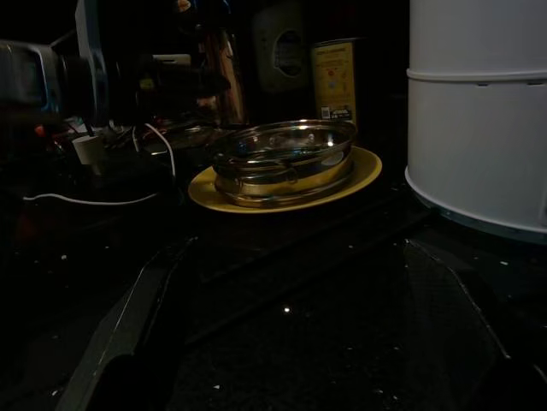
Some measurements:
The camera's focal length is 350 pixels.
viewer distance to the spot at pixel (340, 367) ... 16.9 centimetres
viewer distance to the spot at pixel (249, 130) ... 44.9 centimetres
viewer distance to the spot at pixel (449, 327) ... 8.3 centimetres
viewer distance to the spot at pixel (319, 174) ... 32.9 centimetres
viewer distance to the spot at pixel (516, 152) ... 21.9 centimetres
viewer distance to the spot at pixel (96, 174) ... 46.5 centimetres
